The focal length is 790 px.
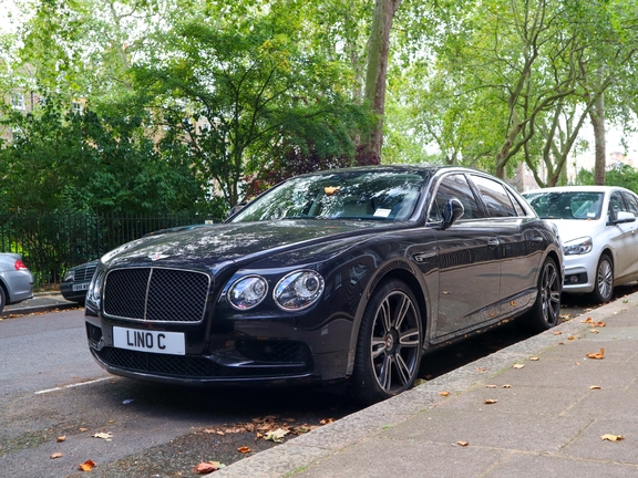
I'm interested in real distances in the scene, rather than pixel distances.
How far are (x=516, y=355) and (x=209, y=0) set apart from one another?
66.4 feet

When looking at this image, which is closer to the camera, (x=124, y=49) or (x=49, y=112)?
(x=49, y=112)

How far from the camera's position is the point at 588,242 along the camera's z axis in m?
10.5

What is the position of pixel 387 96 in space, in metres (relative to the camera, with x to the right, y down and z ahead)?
(4.56, -9.53, 53.05)

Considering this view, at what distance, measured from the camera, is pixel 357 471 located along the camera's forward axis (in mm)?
3354

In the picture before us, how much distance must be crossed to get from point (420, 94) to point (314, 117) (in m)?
18.4

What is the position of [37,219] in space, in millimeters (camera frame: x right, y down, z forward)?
(-6097, -419, 17058)

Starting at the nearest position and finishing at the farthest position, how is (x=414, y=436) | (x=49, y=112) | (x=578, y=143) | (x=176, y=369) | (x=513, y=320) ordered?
(x=414, y=436) → (x=176, y=369) → (x=513, y=320) → (x=49, y=112) → (x=578, y=143)

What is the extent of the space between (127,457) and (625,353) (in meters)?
3.83

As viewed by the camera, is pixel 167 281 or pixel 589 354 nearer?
pixel 167 281

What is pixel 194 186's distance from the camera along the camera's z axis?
19.9 meters

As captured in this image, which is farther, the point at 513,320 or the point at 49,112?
the point at 49,112

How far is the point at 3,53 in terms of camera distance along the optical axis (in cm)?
3877

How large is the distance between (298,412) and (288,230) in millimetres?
1212

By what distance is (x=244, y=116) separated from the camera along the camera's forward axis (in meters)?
20.5

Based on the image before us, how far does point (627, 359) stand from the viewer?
580cm

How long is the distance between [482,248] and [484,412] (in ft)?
7.57

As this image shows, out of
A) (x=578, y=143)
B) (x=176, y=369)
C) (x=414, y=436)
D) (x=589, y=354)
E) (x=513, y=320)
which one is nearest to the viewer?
(x=414, y=436)

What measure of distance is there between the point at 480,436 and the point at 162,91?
16121 mm

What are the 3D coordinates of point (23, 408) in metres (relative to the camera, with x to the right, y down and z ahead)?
(-1.98, 1.14, 5.29)

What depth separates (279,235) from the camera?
5.21 meters

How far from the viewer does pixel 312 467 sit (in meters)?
3.43

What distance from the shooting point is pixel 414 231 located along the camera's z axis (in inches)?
220
